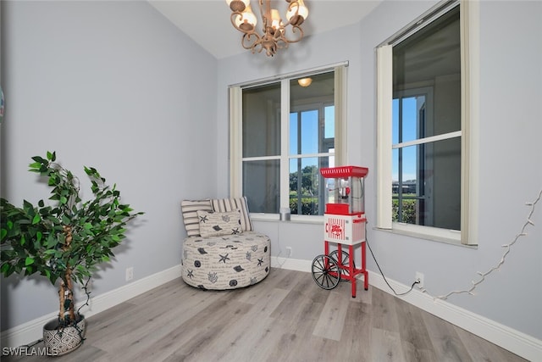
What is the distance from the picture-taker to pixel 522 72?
1584 millimetres

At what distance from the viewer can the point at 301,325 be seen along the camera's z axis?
190 cm

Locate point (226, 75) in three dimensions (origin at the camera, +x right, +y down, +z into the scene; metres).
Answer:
(-0.65, -1.55, 3.65)

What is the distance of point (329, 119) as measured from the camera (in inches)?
124

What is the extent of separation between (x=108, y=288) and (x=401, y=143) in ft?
10.1

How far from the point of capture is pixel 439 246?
2041 mm

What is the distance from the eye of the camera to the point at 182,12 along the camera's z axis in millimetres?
2729

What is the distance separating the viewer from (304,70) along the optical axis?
10.4 ft

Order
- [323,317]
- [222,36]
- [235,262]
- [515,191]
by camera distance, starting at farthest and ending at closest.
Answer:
[222,36] → [235,262] → [323,317] → [515,191]

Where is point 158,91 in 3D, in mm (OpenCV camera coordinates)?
(-1220, -967, 2697)

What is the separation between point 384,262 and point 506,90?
5.71ft

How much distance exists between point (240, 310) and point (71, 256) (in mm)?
1305

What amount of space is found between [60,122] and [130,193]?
2.60 ft

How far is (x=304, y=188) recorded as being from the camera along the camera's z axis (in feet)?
10.8

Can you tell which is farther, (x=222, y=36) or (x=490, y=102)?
(x=222, y=36)

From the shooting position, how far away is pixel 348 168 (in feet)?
8.05

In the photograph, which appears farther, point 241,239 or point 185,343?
point 241,239

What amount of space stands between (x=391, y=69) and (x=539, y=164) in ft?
5.20

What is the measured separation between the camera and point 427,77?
2.37m

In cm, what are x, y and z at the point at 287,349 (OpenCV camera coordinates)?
(11, 109, 161)

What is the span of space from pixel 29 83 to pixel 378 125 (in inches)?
116

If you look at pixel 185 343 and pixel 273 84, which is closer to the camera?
pixel 185 343

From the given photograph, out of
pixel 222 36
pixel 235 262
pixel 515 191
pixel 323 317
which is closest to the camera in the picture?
pixel 515 191
